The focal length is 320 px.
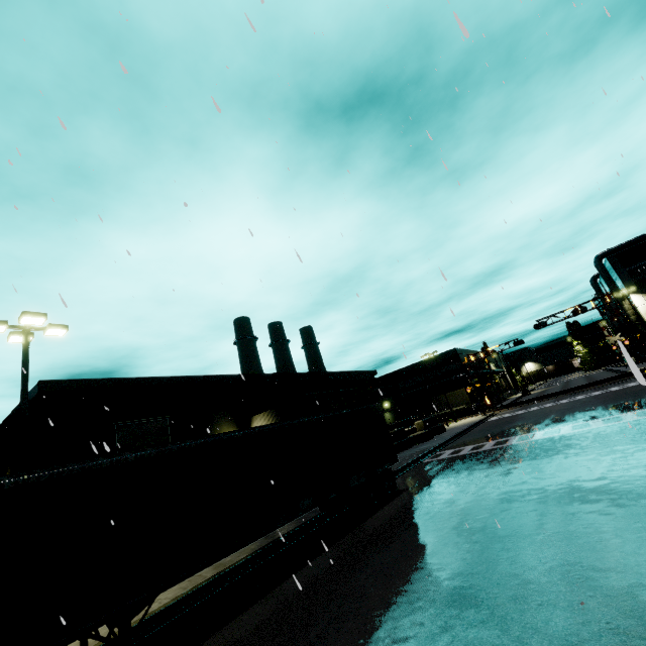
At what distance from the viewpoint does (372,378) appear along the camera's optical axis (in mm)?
51406

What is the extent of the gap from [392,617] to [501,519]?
4426 millimetres

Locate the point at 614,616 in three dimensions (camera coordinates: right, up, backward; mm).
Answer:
(3849, -3876, -4270)

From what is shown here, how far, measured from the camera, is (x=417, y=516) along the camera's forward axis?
10.7 m

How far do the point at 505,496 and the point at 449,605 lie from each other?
5.81 meters

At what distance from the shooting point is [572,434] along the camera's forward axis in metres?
16.1

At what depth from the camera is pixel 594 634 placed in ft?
13.4

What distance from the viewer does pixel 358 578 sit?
7.46 meters

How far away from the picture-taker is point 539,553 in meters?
6.29

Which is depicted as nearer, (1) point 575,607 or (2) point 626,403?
(1) point 575,607

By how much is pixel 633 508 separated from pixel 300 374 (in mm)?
32109

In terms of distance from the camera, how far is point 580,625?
14.1 ft

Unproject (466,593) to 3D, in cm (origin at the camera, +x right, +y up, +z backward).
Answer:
(255, -478, -572)

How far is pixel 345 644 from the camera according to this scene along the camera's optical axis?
530 cm

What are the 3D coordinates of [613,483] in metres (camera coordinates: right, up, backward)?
(7.71, -4.28, -8.58)

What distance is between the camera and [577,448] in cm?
1317

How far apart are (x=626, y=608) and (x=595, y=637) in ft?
2.47

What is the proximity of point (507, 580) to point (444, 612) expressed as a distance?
1310 mm

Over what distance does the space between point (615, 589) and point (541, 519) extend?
10.7 ft

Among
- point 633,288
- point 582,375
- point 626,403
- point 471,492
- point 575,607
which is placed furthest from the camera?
point 582,375

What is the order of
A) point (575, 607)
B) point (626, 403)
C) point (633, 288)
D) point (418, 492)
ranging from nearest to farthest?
point (575, 607) → point (418, 492) → point (626, 403) → point (633, 288)

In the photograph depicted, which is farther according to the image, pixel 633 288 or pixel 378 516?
pixel 633 288

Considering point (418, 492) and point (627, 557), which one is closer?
point (627, 557)
